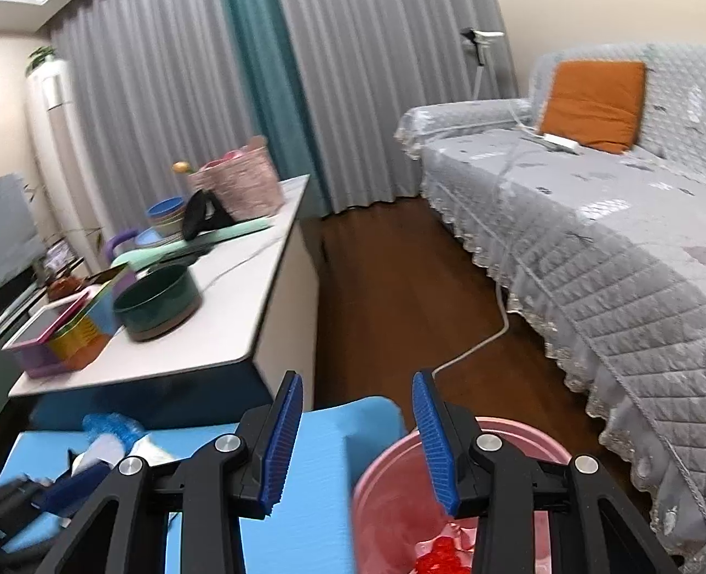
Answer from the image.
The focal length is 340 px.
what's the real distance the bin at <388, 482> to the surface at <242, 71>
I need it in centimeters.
218.1

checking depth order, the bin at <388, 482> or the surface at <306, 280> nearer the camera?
bin at <388, 482>

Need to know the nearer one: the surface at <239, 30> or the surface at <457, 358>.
surface at <457, 358>

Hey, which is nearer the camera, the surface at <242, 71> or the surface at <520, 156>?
surface at <520, 156>

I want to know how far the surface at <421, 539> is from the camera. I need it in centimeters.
43.0

